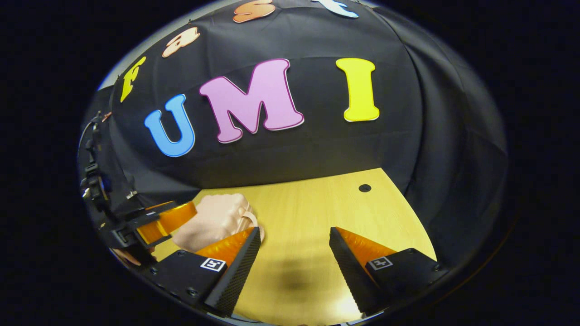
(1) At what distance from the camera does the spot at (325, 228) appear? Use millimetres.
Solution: Estimated at 440 millimeters.
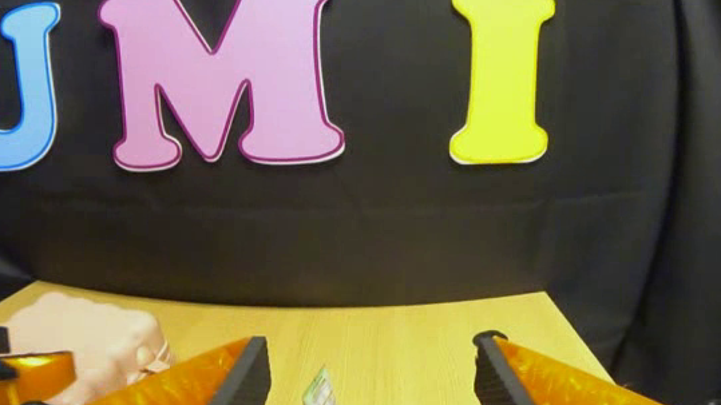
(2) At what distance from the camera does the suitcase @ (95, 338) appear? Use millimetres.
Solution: Estimated at 440 millimeters.
